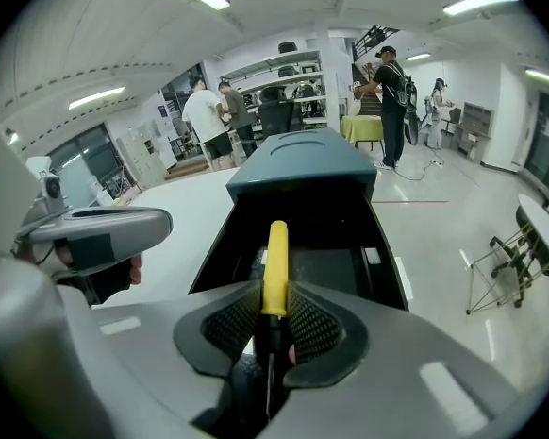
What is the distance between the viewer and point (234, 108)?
5.726 ft

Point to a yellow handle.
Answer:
[275, 257]

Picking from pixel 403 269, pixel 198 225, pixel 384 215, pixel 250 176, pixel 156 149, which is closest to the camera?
pixel 250 176

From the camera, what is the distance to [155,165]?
3.395 m

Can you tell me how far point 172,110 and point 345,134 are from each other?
6.101 meters

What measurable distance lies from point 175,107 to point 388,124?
682.9cm

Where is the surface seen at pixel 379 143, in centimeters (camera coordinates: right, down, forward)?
(234.2, -167.9, 249.4)

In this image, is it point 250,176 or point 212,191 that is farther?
point 212,191

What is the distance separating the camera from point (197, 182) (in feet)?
1.333

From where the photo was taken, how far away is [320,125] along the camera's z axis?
287.4 centimetres

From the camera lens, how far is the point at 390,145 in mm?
1517

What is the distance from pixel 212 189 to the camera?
344mm

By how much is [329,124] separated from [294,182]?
3.221 m

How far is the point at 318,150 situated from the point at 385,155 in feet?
7.703

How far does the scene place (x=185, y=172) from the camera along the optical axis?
3.470 m

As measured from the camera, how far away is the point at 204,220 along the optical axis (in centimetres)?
25.1

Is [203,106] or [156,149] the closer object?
[203,106]

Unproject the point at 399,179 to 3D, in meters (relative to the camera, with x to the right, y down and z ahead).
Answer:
(1.709, -0.537, 1.523)
